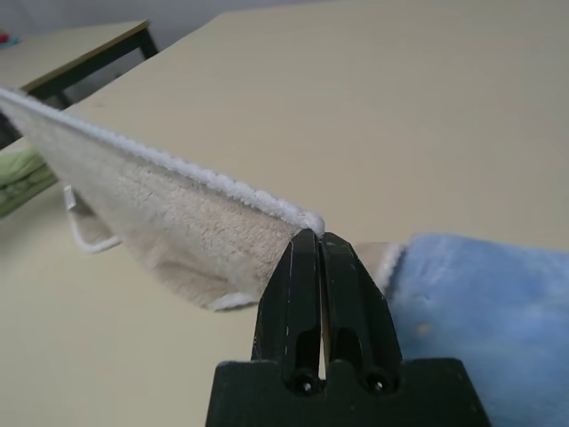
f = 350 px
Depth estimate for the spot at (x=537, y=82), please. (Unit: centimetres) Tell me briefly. The distance between the lens and the spot at (x=537, y=82) is 46.7 centimetres.
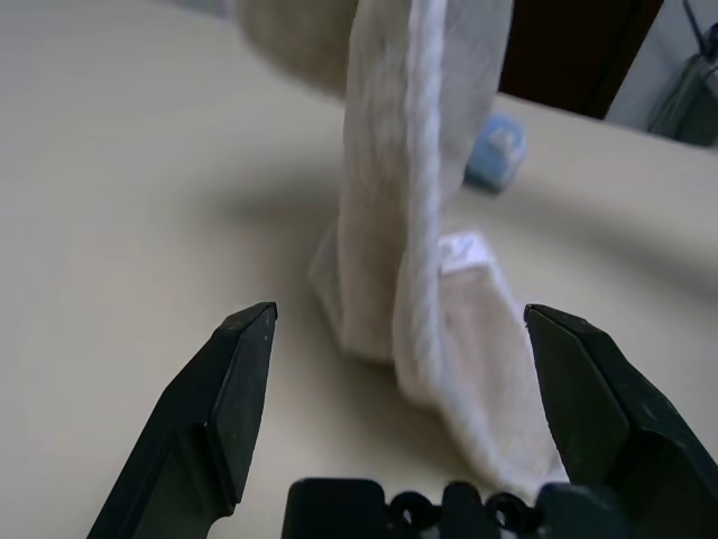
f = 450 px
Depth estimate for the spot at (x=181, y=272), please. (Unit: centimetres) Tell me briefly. The distance between the lens and the spot at (x=181, y=272) is 29.8 centimetres.
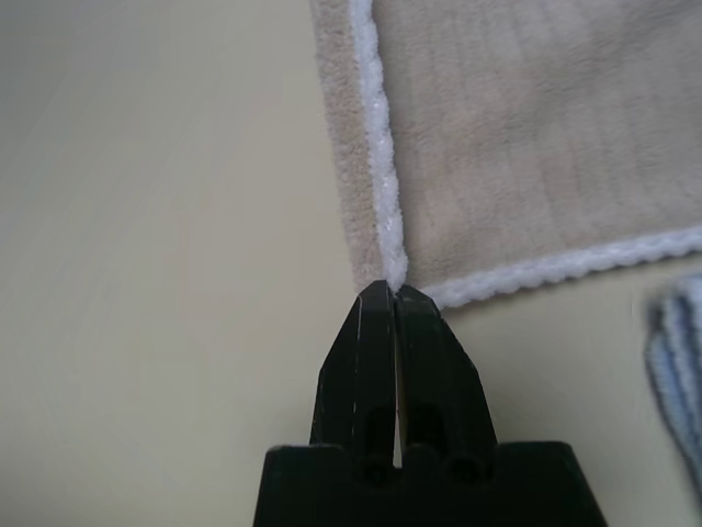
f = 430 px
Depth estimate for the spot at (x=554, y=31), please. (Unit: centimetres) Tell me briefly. The distance between the lens and the spot at (x=554, y=31) is 17.4 centimetres.
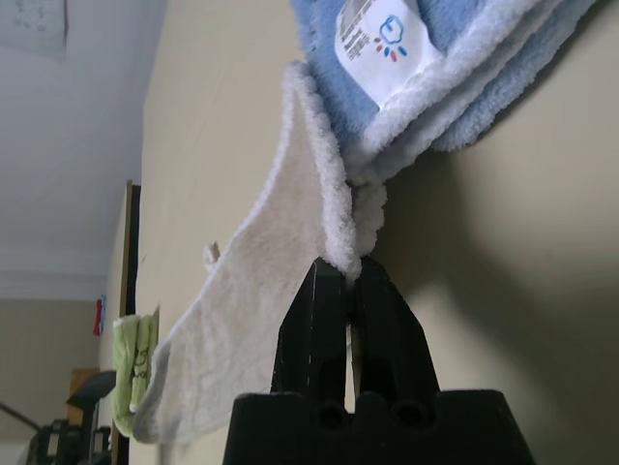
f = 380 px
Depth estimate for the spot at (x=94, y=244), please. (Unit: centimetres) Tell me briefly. The distance between the lens and the spot at (x=94, y=244) is 208.3 centimetres.
